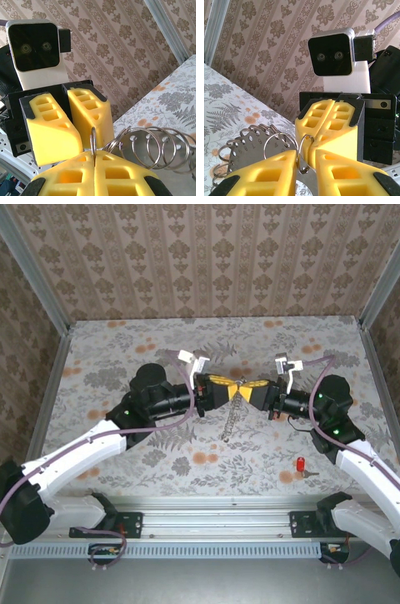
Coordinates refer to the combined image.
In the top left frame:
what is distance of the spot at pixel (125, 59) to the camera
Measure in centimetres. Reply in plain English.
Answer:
In this image, the depth of the spot at pixel (125, 59) is roughly 79.7 centimetres.
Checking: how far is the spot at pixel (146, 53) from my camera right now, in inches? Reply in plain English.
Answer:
In this image, the depth of the spot at pixel (146, 53) is roughly 32.2 inches.
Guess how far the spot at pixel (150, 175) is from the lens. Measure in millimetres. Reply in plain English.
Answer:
The spot at pixel (150, 175) is at a depth of 64 millimetres.
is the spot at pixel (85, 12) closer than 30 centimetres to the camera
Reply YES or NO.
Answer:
NO
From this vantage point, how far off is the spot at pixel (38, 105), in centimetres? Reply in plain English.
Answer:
In this image, the depth of the spot at pixel (38, 105) is roughly 12.0 centimetres.
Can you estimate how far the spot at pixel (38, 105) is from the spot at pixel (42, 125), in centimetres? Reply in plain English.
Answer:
The spot at pixel (42, 125) and the spot at pixel (38, 105) sit about 2.8 centimetres from each other.
